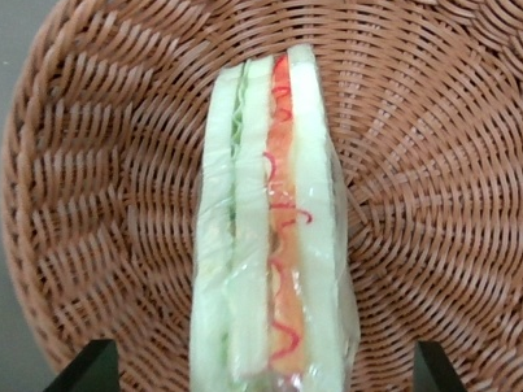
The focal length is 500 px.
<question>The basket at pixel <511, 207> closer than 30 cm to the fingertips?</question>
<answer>Yes.</answer>
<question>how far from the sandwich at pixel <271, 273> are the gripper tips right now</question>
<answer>25 mm.</answer>
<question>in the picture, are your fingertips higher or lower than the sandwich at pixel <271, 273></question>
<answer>Lower.</answer>
